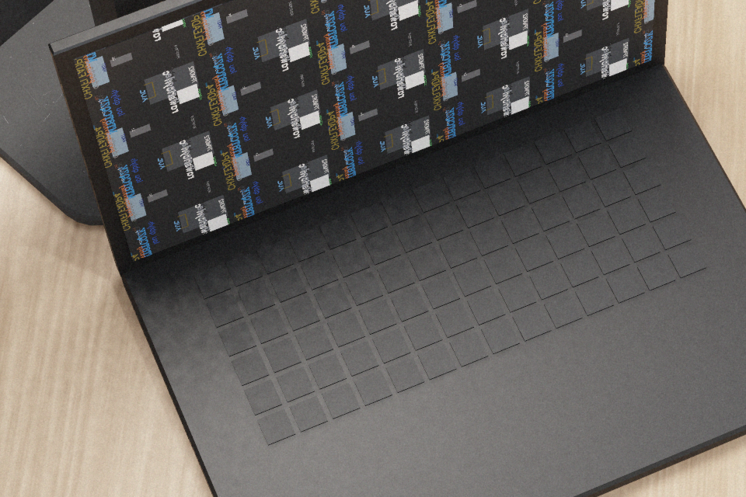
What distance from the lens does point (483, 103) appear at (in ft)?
4.389

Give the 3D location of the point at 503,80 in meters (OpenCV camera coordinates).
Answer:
(0.073, -0.094, 1.327)

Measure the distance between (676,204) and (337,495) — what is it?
25.6cm

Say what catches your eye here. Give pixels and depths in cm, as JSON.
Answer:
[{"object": "laptop", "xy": [417, 241], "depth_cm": 133.2}]

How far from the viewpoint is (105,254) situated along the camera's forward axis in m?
1.348

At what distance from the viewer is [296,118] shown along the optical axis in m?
1.277

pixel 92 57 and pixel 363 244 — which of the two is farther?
pixel 363 244

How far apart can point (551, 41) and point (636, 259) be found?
13.0cm

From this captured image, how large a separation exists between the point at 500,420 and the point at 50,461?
0.807 ft

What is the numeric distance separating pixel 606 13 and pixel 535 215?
12.0 cm

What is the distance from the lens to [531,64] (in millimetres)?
1326

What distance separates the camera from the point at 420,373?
1.296m

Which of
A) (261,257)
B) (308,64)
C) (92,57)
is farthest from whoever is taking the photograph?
(261,257)

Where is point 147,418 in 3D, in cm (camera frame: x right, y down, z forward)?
(-12.4, 9.3, 130.3)

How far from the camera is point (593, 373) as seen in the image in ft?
4.247

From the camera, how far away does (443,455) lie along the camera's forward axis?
127.6 cm

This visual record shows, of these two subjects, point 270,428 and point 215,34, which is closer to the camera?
point 215,34

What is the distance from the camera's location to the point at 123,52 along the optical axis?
3.852 ft
